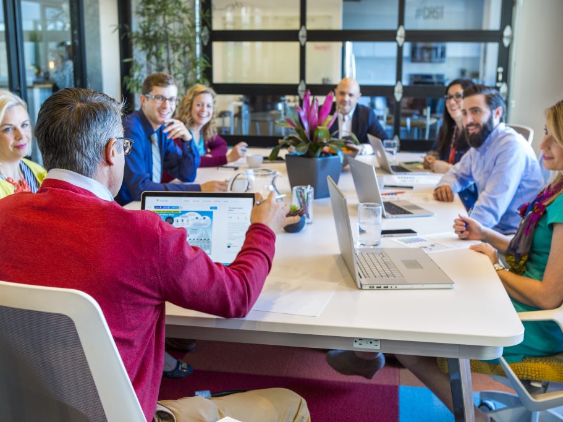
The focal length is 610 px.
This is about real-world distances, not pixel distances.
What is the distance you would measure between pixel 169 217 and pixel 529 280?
1.10 meters

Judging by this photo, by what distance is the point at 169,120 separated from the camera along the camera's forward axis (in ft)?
10.9

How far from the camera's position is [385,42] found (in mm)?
7016

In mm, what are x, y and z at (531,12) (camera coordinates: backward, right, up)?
(-6679, 2744, 2182)

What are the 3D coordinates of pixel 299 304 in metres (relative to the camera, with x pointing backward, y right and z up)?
(-1.53, 0.05, -0.24)

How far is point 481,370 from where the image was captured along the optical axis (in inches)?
72.5

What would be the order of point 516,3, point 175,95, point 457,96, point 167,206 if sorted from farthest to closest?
point 516,3 → point 457,96 → point 175,95 → point 167,206

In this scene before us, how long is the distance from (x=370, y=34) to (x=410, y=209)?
4798 millimetres

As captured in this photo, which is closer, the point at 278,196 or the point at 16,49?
the point at 278,196

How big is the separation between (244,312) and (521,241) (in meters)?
1.06

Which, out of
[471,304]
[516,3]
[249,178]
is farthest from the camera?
[516,3]

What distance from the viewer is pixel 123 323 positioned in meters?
1.16

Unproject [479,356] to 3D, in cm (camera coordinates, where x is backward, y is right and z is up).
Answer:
(-138, 45, -33)

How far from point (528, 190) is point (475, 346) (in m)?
1.85

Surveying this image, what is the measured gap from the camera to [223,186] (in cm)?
296

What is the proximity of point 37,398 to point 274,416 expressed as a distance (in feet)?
1.91

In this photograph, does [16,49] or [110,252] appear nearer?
[110,252]

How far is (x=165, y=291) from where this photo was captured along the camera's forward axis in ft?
3.90

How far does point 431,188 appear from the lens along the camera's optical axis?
326 cm

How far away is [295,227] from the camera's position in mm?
2278

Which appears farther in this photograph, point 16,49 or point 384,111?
point 384,111

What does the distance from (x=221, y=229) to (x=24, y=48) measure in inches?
184

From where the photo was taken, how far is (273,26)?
7140 millimetres
